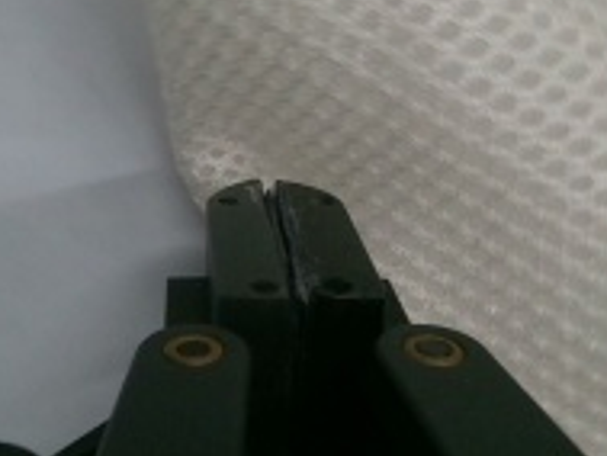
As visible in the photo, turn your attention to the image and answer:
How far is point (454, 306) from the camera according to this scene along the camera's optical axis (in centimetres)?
14.0

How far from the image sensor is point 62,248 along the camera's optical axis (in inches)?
5.07

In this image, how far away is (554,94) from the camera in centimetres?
14.7

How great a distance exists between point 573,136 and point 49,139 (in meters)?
0.10

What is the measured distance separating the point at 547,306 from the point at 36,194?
0.10 meters

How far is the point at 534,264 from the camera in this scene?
0.14m

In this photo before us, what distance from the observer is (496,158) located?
0.441 ft

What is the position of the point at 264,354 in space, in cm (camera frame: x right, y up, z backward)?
(-0.5, -1.5, -8.3)

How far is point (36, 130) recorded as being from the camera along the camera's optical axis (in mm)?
132

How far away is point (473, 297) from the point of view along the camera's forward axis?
0.14 metres

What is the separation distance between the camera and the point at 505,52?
0.473ft

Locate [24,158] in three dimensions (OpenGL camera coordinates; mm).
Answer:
(-55, 14, -130)

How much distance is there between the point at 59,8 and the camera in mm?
140

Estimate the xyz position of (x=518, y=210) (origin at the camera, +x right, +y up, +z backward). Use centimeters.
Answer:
(3.9, 0.3, -13.5)

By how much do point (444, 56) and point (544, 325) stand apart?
54mm

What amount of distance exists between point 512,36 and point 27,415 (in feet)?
0.39
